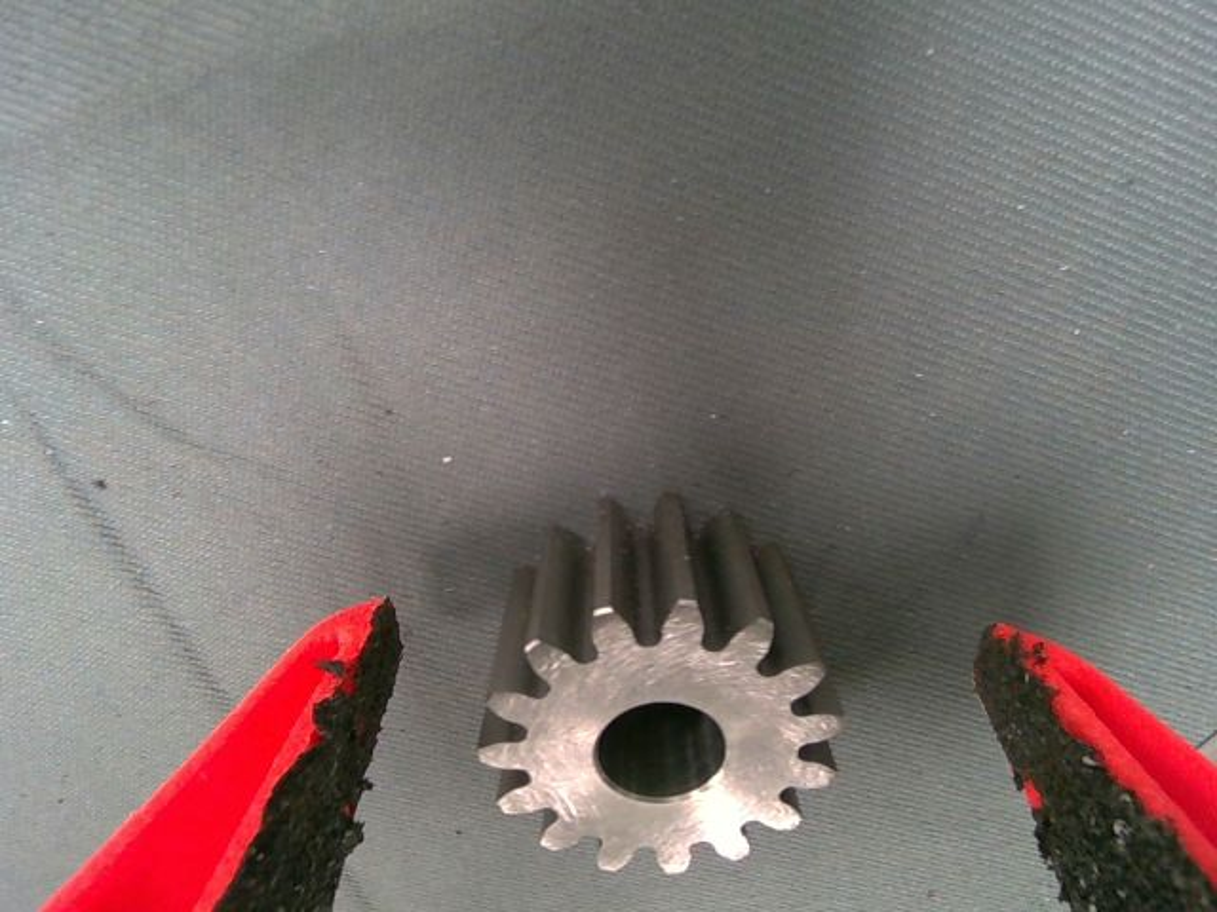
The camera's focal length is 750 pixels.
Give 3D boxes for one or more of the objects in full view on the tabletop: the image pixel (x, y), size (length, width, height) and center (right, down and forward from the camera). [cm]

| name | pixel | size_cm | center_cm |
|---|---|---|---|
| silver metal gear | [660, 688] | [4.0, 3.9, 2.6] | [0.6, 2.8, 9.6] |

